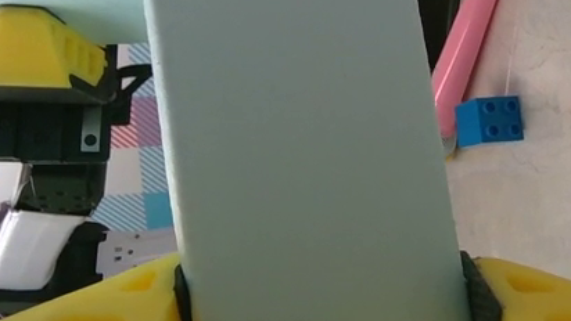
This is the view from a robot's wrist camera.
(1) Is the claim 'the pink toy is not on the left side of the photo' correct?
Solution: yes
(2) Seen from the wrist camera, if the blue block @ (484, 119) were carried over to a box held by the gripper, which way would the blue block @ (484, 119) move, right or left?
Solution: left
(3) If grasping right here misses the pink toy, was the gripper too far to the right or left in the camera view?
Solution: left
